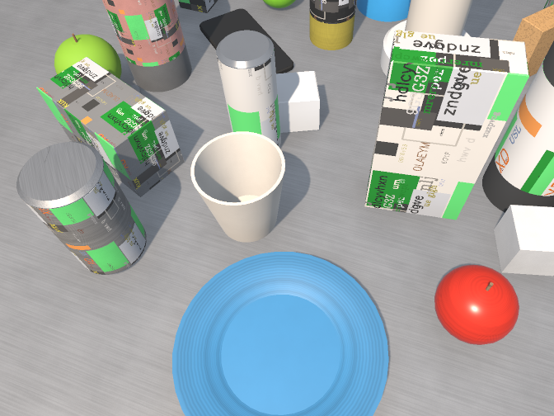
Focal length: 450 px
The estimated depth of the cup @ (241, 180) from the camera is 45.9 centimeters.
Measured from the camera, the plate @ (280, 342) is 38.7 centimeters away.
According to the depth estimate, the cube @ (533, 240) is 37.8 centimeters from the camera.
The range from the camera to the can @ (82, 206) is 35.0 centimeters.
